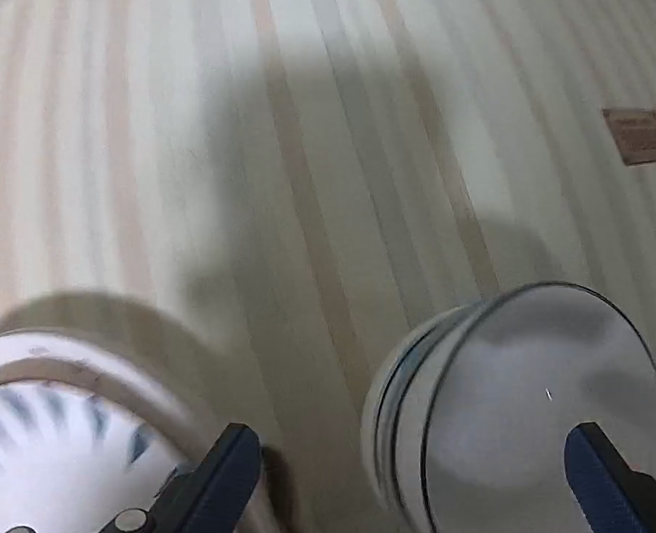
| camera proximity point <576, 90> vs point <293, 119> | point <293, 119> |
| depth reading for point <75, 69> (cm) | 24 |
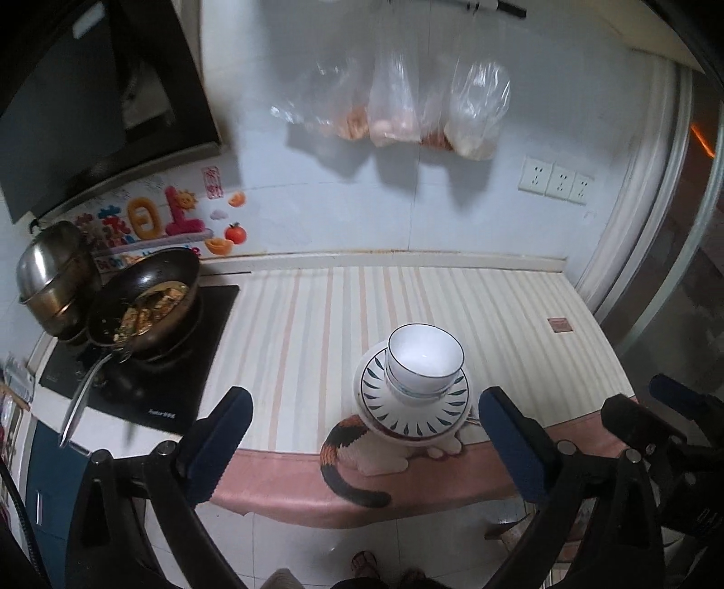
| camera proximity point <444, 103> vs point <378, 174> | point <444, 103> |
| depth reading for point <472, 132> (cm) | 38 |
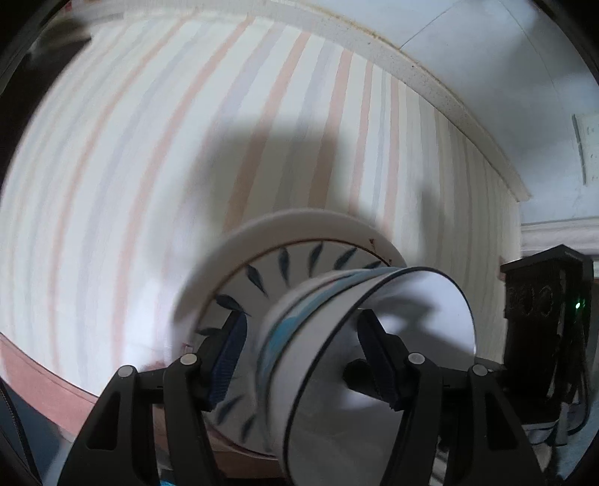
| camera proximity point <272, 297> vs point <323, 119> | point <272, 297> |
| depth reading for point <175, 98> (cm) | 15 |
